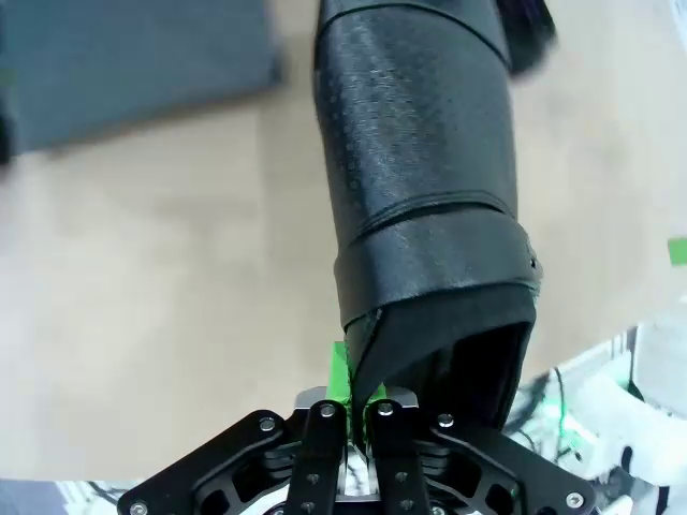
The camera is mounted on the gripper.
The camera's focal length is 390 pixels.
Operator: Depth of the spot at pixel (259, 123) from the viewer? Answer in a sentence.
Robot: The distance from the camera to the spot at pixel (259, 123) is 11.7 inches.
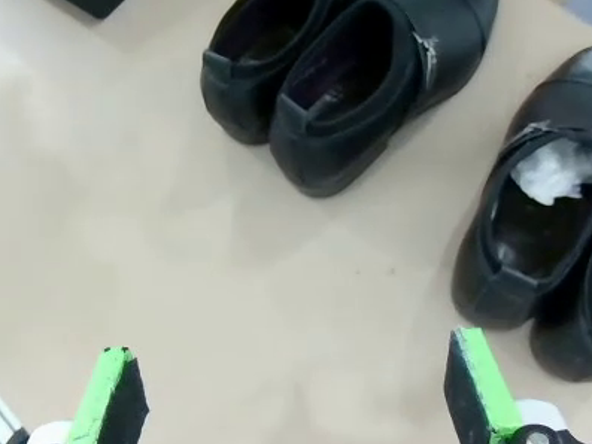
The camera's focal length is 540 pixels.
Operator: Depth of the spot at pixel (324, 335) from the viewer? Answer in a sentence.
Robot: The distance from the camera to the spot at pixel (324, 335) is 15.2 inches.
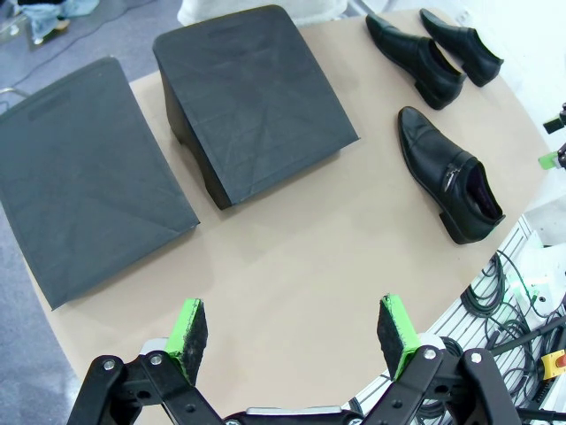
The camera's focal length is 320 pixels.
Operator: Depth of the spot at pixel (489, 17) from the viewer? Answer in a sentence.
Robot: The distance from the camera to the spot at pixel (489, 17) is 42.4 inches.
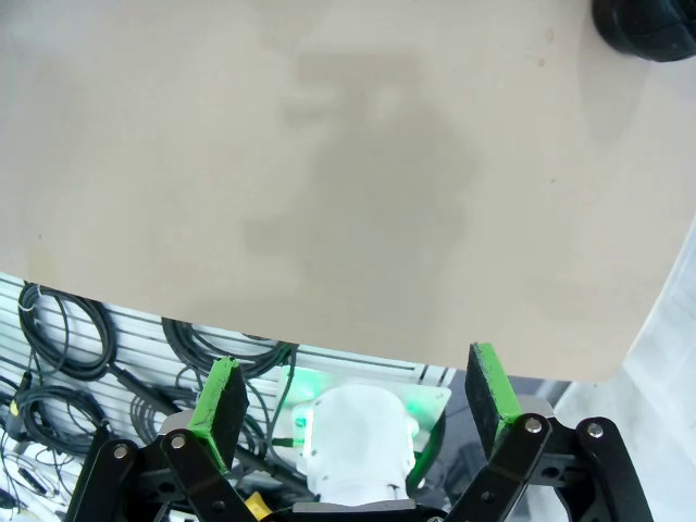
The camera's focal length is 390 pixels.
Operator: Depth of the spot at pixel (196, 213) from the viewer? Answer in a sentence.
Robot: The distance from the camera to the spot at pixel (196, 213) is 10.7 inches.
